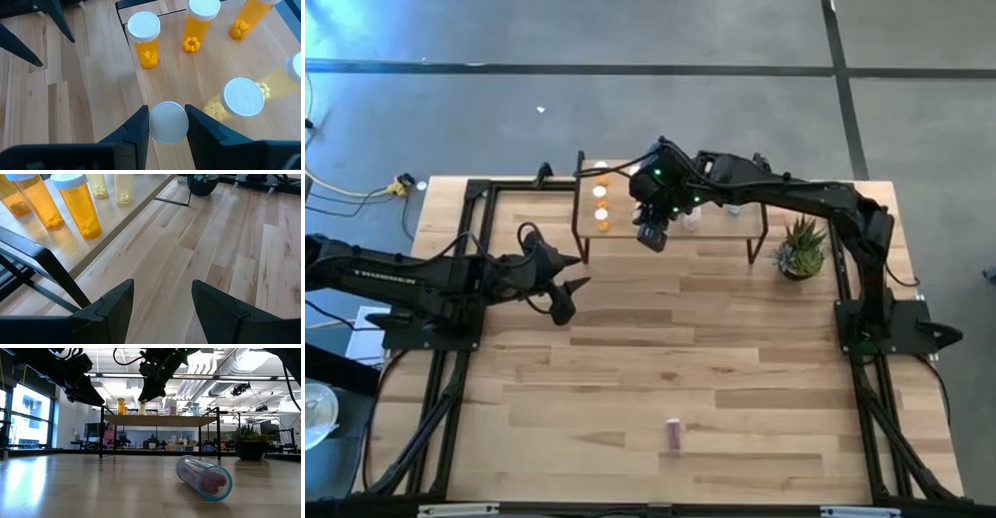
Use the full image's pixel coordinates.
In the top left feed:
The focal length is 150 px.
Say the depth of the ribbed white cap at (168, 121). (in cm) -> around 9.5 cm
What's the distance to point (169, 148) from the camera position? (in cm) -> around 14.8 cm
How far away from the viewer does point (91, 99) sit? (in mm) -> around 317 mm
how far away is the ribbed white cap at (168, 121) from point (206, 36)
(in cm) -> around 13.2 cm
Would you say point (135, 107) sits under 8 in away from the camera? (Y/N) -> N
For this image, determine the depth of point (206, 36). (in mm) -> around 184 mm
